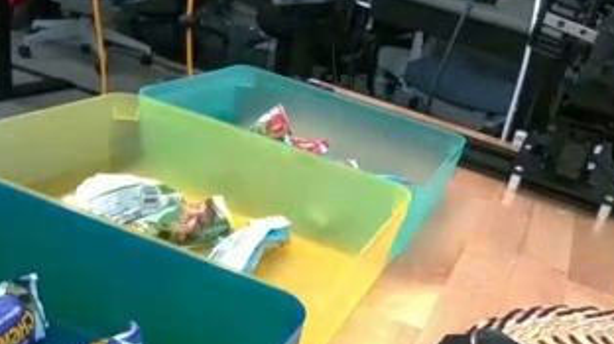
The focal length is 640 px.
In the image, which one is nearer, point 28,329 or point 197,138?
point 28,329

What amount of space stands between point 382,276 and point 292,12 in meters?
1.600

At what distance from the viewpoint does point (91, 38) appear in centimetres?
390.7

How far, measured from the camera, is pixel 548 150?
71.8cm

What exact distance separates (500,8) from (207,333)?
93.2 cm

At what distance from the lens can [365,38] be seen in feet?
4.266

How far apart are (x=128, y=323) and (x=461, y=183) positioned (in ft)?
1.444

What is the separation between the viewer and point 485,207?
0.641 metres

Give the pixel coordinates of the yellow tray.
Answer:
[327, 272]

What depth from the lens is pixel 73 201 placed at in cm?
42.3

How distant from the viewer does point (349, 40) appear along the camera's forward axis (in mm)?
1276

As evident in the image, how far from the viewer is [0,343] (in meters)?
0.312

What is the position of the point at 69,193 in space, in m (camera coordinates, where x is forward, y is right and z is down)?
(0.504, -0.174, 0.018)

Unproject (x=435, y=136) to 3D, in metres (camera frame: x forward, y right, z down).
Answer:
(0.631, 0.129, -0.035)

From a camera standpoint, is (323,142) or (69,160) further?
(323,142)

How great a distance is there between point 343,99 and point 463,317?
0.296 m

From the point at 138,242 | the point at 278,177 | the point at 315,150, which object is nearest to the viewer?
the point at 138,242

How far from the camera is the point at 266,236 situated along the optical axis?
1.418 ft
